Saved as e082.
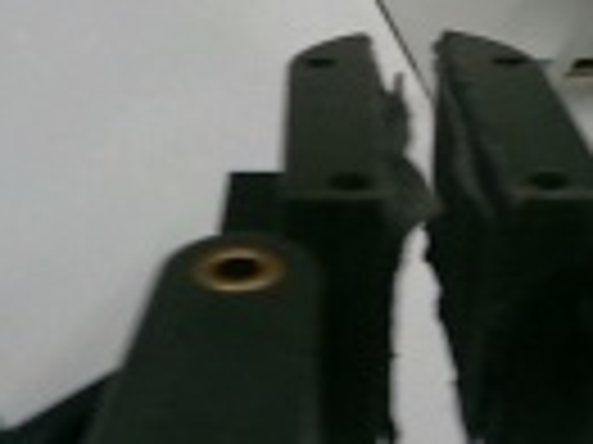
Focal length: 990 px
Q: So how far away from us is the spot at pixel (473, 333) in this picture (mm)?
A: 88 mm.
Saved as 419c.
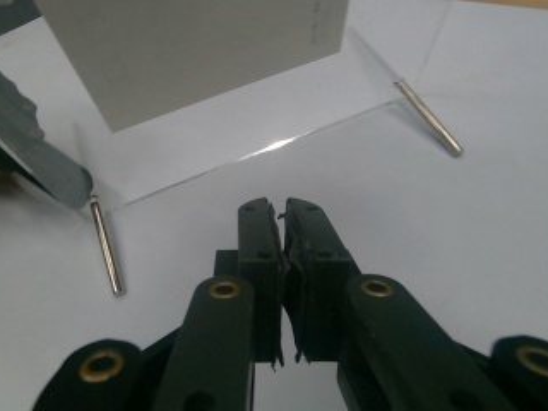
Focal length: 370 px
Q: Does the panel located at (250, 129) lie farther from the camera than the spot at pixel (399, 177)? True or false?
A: True.
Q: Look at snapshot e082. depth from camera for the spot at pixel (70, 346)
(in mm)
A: 163 mm.
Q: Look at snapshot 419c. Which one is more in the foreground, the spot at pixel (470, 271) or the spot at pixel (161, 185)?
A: The spot at pixel (470, 271).
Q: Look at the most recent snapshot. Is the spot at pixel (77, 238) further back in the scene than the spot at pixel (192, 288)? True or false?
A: True.
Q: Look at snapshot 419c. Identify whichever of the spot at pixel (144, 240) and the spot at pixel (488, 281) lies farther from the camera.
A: The spot at pixel (144, 240).
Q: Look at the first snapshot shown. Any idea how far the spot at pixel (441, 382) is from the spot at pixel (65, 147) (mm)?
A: 82 mm.
